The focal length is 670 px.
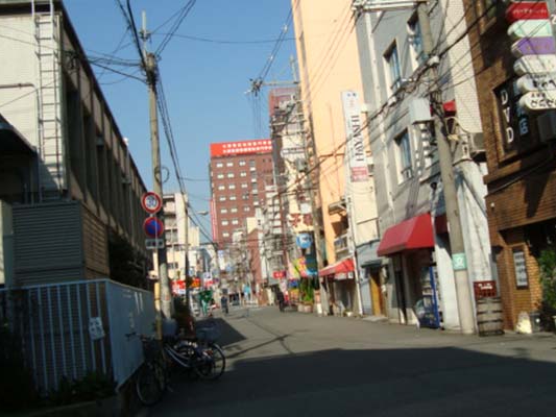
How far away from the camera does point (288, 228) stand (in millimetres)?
70156

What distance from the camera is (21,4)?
17.6 m

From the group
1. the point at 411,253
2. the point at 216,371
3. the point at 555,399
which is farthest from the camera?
the point at 411,253

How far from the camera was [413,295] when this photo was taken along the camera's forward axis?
25414 mm

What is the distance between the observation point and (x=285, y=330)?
92.0ft

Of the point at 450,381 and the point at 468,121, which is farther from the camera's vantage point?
the point at 468,121

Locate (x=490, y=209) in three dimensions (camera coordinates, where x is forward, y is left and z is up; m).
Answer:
(17.37, -5.61, -0.01)

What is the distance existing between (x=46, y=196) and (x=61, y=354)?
8058 millimetres

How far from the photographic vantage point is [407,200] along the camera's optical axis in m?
24.9

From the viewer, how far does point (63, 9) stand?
1831cm

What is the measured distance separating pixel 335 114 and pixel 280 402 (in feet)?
120

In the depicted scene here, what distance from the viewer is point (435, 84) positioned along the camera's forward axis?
17.6m

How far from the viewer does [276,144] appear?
3065 inches

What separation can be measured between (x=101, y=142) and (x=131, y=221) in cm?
1140

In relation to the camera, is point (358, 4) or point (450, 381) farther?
point (358, 4)

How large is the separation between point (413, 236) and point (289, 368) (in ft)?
31.7

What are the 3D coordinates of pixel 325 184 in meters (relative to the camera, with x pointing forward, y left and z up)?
(45.83, -3.31, 1.69)

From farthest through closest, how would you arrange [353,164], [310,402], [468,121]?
[353,164]
[468,121]
[310,402]

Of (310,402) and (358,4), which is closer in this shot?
(310,402)

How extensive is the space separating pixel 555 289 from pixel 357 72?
32403 millimetres

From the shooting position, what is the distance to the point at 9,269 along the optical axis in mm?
12484

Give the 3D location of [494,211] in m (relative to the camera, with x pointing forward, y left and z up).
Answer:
(17.16, -5.66, -0.07)

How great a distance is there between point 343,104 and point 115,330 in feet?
75.8
